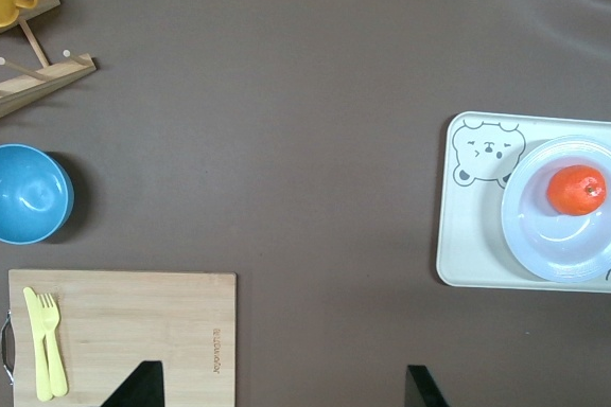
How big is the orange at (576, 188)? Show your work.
Physical size ≈ 7.3 cm
Edges: (576, 165), (576, 215)
Apparent size = 215 - 165 = 50 px
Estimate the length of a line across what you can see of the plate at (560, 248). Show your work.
Physical size ≈ 22.6 cm
Edges: (571, 137), (571, 282)
Apparent size = 282 - 137 = 145 px
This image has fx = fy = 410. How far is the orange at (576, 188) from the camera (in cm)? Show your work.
Distance = focal length · physical size / apparent size = 410 · 7.3 / 50 = 59.9 cm
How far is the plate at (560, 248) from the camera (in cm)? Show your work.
Distance = focal length · physical size / apparent size = 410 · 22.6 / 145 = 63.9 cm
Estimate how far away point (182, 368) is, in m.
0.621
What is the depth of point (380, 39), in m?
0.607
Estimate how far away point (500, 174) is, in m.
0.630
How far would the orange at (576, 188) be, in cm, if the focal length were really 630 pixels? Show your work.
Distance = focal length · physical size / apparent size = 630 · 7.3 / 50 = 92.0 cm
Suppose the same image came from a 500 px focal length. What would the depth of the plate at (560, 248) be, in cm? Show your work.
Distance = focal length · physical size / apparent size = 500 · 22.6 / 145 = 77.9 cm
